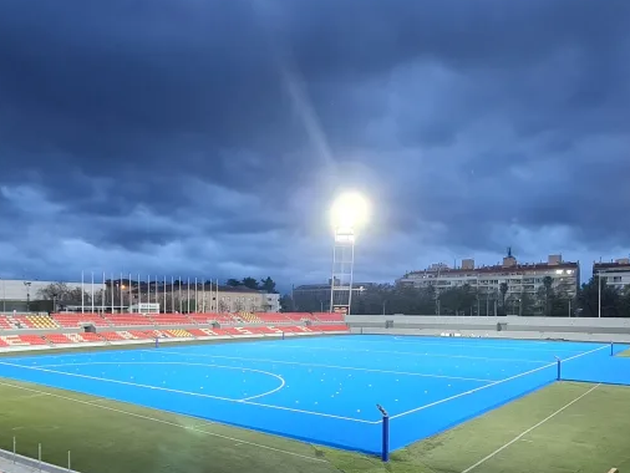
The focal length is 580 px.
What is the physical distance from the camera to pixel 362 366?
150 ft

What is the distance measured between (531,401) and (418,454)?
1402 cm

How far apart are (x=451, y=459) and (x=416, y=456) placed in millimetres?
1207

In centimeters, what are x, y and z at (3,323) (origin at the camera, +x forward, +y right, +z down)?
(5965, -3342, 925)

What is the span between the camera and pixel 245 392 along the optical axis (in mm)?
32563

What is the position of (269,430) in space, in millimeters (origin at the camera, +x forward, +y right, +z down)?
(23609, -1942, 8163)

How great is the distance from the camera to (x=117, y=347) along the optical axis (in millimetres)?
55521

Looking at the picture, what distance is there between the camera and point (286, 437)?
2249 centimetres

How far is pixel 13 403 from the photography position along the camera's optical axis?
26809 mm

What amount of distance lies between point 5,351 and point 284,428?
37.1 metres

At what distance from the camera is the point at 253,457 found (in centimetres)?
1924

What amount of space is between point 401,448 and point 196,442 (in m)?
7.76

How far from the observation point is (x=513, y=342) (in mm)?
72508

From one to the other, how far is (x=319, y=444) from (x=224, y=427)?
15.1ft

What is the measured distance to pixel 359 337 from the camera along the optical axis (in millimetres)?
78587

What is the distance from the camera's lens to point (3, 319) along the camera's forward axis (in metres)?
60.8

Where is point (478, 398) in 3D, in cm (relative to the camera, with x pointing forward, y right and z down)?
(3240, 908, 917)

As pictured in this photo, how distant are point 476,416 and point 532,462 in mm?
8113
